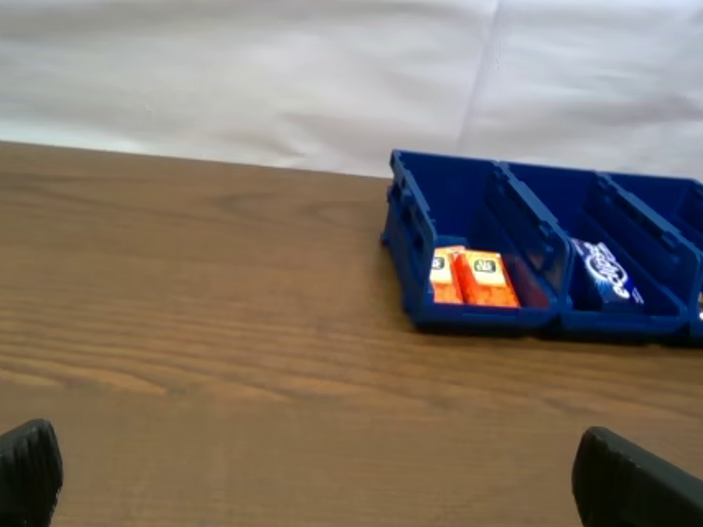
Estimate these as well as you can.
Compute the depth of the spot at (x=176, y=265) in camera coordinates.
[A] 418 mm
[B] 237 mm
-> A
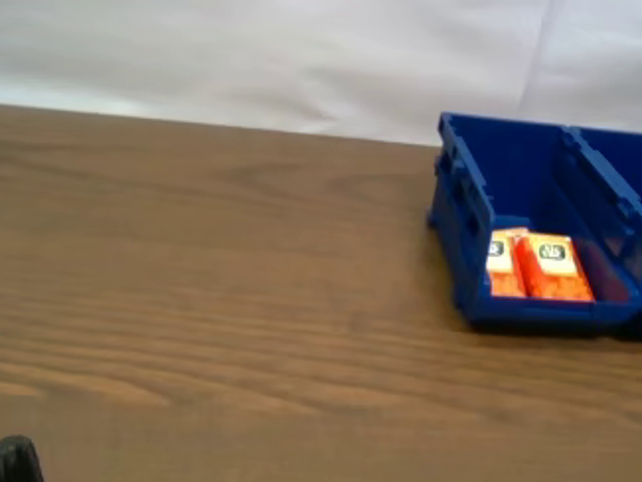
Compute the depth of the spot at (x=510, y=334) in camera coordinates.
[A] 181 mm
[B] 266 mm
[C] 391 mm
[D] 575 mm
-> C
